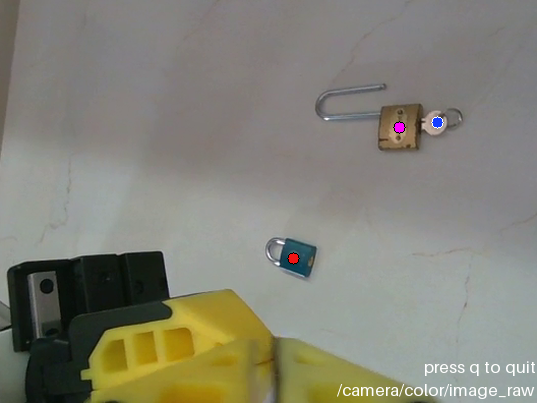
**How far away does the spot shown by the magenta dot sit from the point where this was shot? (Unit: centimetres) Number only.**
26.5

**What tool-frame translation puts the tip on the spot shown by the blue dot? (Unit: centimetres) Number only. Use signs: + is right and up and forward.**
11.2, 1.0, 19.0

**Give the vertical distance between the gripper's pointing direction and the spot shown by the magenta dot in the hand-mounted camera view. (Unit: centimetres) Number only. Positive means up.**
0.6

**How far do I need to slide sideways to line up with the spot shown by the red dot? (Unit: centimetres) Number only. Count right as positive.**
2.2

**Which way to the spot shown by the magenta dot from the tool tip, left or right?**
right

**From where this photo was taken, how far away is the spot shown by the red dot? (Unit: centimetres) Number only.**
31.0

